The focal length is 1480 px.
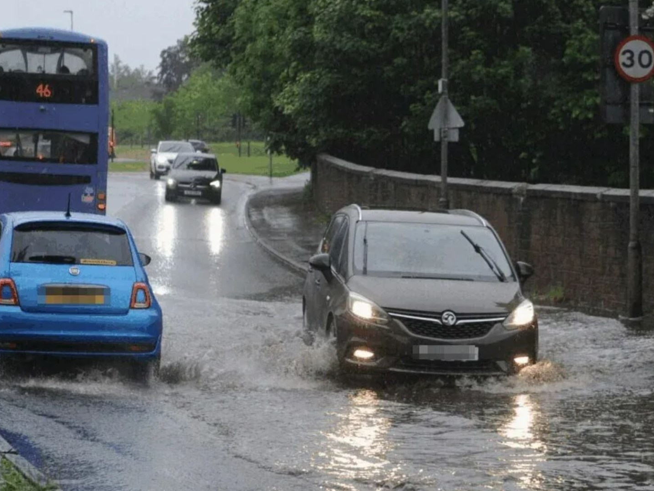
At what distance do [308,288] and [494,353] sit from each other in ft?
11.3

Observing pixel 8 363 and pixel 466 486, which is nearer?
pixel 466 486

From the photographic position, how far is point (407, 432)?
9984 millimetres

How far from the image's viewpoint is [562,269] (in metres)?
20.7

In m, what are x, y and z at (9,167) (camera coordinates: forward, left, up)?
(27.97, 5.98, 1.47)

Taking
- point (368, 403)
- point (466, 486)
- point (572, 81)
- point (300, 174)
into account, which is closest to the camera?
point (466, 486)

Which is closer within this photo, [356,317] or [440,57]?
[356,317]

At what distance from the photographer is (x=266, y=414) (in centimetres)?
1078

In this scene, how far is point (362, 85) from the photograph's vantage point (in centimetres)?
3687

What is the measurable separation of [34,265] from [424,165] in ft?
89.6

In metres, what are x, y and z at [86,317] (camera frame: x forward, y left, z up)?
(12.28, 1.99, -0.60)

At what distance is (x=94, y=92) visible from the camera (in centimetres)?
2697

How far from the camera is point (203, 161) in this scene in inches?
1937

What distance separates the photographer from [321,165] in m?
43.5

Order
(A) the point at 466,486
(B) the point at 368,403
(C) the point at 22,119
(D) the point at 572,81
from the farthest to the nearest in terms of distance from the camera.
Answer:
(D) the point at 572,81
(C) the point at 22,119
(B) the point at 368,403
(A) the point at 466,486

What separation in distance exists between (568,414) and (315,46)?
91.5 feet

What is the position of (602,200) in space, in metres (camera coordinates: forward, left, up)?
(19.53, -3.65, 0.60)

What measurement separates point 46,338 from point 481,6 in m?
23.5

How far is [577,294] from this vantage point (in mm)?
20271

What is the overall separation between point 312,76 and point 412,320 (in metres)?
25.5

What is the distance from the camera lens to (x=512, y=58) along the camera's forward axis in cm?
3427

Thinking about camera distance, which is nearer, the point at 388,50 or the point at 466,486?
the point at 466,486

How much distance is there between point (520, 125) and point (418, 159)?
4629 mm
